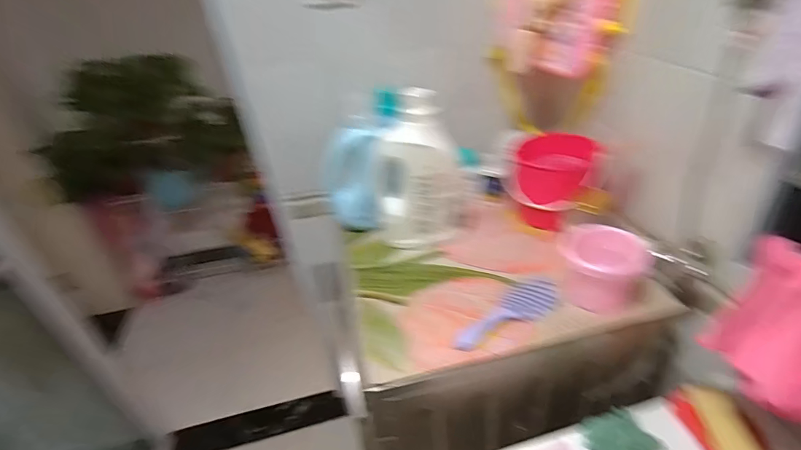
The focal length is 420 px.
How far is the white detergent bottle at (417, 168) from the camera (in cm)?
87.5
